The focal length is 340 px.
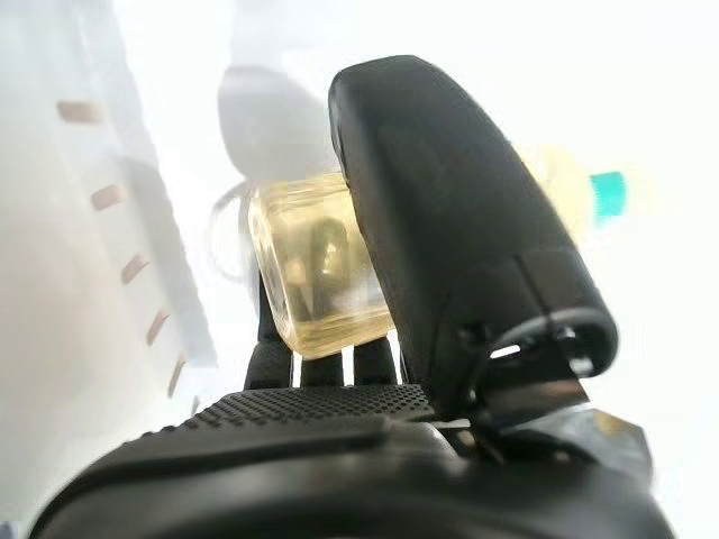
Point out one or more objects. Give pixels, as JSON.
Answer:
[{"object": "bottle", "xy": [320, 270]}]

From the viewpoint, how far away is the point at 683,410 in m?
0.248

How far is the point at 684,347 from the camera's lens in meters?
0.239

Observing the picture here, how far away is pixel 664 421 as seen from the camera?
10.24 inches
